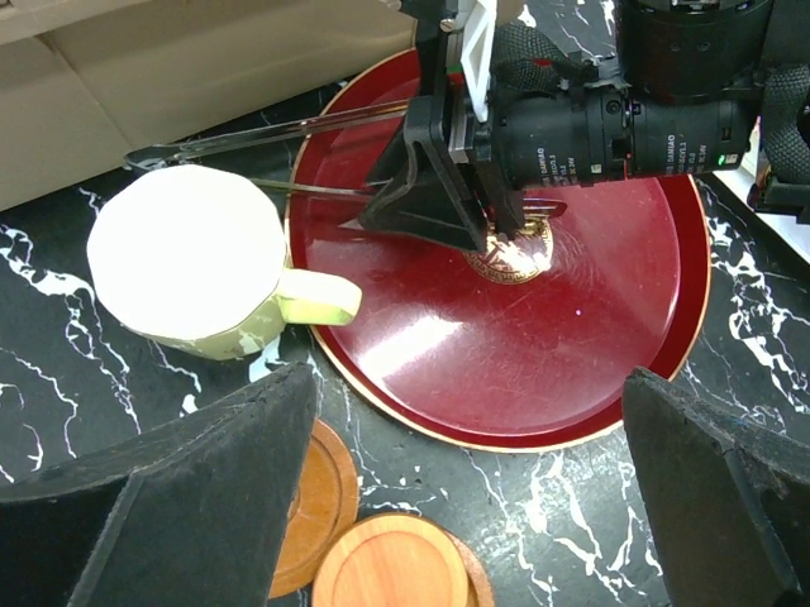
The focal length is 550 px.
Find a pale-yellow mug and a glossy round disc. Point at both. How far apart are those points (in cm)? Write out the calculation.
Pale-yellow mug: pixel (199, 287), depth: about 24.1 cm
Glossy round disc: pixel (494, 344), depth: about 37.8 cm
Difference in the image plane: about 14.0 cm
Depth difference = 37.8 - 24.1 = 13.7 cm
Straight-line distance = sqrt(difference in the image plane^2 + depth difference^2) = sqrt(14.0^2 + 13.7^2) = 19.6 cm
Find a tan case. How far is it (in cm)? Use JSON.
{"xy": [87, 79], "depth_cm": 27.0}
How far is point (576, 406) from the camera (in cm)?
38.0
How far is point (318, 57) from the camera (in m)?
0.353
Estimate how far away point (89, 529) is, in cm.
6.2
